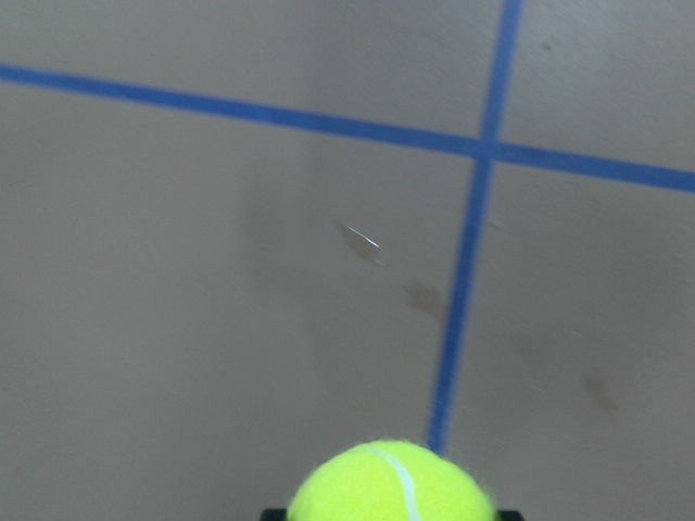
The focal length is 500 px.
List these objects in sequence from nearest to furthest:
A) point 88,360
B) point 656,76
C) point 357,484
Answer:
point 357,484
point 656,76
point 88,360

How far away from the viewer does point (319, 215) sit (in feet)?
0.925

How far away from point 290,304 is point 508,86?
168 millimetres

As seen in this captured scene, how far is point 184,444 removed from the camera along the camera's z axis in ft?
0.955

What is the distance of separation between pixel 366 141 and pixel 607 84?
0.422 feet

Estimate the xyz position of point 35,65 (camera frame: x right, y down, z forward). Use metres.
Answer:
(-0.194, -0.120, 0.309)

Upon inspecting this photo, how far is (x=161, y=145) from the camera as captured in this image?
295 millimetres

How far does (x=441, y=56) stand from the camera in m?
0.273

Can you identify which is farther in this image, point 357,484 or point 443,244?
point 443,244

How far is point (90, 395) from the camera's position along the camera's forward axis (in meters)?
0.300

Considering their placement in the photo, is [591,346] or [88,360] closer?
[591,346]

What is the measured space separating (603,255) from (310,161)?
0.164 m

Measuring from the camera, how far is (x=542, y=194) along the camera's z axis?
0.264m

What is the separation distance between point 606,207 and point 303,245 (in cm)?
16.2

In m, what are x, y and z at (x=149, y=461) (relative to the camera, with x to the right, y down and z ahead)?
(-0.117, 0.120, 0.294)

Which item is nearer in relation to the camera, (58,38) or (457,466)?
(457,466)

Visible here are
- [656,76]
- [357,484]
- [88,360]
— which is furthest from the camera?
[88,360]

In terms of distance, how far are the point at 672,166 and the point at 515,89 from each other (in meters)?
0.089

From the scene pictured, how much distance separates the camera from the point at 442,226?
0.891ft

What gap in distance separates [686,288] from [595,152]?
8.3 cm

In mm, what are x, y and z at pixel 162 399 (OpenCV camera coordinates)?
(-109, 83, 293)

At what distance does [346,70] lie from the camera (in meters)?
0.281

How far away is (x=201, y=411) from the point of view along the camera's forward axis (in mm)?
290
